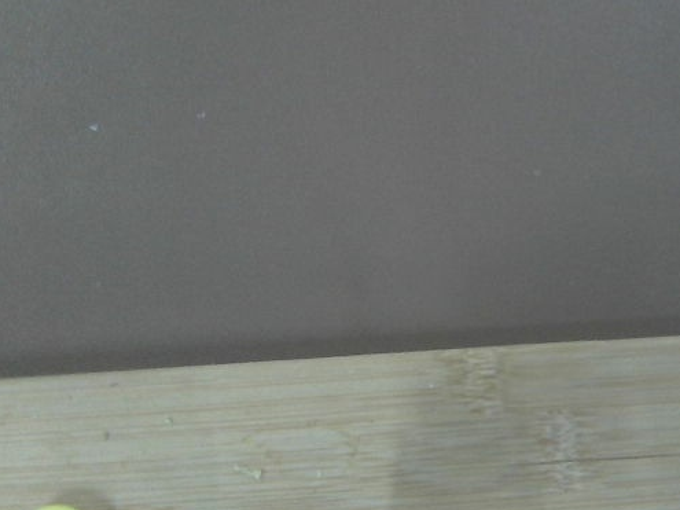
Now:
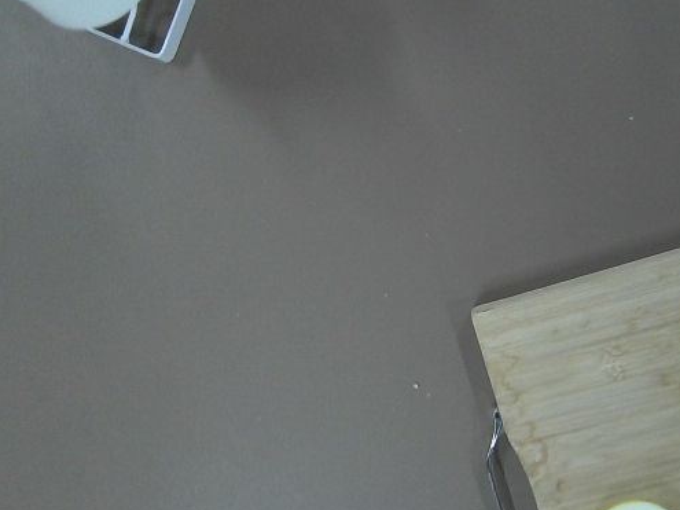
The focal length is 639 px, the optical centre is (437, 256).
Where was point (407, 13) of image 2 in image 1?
out of view
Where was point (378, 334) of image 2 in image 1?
out of view
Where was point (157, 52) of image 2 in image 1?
out of view
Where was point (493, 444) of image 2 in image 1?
out of view
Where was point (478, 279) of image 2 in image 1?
out of view
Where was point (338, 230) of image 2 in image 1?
out of view
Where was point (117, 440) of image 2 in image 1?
out of view
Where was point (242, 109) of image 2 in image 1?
out of view
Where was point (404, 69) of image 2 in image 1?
out of view
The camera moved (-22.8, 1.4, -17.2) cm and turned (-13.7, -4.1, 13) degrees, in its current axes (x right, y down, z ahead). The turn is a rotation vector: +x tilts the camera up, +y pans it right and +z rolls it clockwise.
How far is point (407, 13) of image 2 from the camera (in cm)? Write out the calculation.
Match in image 1: out of view, so can't triangulate
Depth ≈ 38.1 cm
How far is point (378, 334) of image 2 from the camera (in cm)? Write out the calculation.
Match in image 1: out of view, so can't triangulate
Depth ≈ 39.6 cm
